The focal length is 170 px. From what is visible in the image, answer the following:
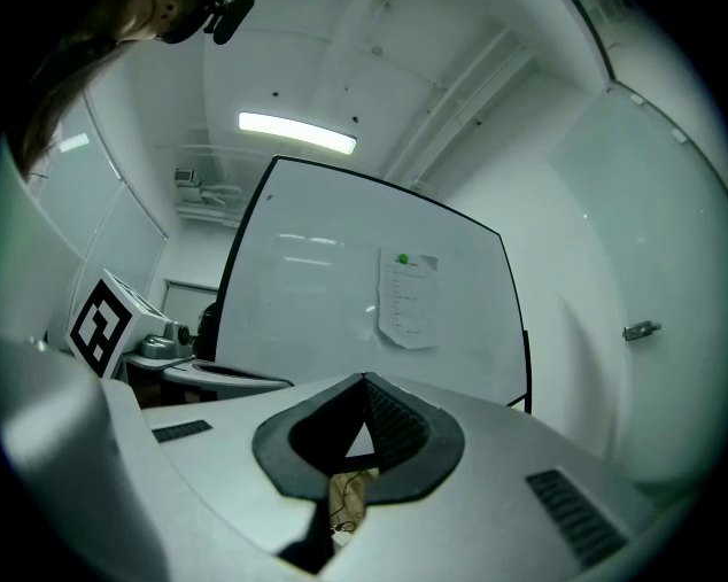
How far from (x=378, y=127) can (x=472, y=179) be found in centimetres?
139.7

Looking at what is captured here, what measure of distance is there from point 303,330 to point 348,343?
0.111 m

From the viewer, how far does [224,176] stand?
2214 mm

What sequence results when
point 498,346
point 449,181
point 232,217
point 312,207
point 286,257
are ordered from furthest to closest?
1. point 232,217
2. point 449,181
3. point 498,346
4. point 312,207
5. point 286,257

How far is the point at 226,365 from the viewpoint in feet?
0.996

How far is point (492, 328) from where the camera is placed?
600mm

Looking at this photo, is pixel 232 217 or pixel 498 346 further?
pixel 232 217

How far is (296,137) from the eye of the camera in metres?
1.307

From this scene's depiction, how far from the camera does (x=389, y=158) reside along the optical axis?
87.37 inches

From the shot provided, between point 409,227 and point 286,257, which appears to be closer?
point 286,257

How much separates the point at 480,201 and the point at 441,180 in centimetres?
86.2

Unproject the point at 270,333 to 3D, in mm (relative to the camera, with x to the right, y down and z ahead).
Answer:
(-210, 96, 356)

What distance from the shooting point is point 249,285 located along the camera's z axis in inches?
14.51

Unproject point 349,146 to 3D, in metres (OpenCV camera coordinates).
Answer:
(-0.145, -1.454, 1.434)

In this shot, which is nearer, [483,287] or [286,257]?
[286,257]

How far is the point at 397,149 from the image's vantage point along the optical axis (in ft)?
6.677

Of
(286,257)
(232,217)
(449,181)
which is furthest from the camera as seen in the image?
(232,217)

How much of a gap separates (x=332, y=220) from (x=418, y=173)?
227.3cm

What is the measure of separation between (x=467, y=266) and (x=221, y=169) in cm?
376.7

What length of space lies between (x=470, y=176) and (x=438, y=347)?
7.024 feet

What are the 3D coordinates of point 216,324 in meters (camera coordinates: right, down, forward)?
(-0.333, 0.076, 0.319)

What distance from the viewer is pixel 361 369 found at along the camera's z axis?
1.309 feet

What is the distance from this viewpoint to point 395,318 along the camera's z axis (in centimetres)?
46.4
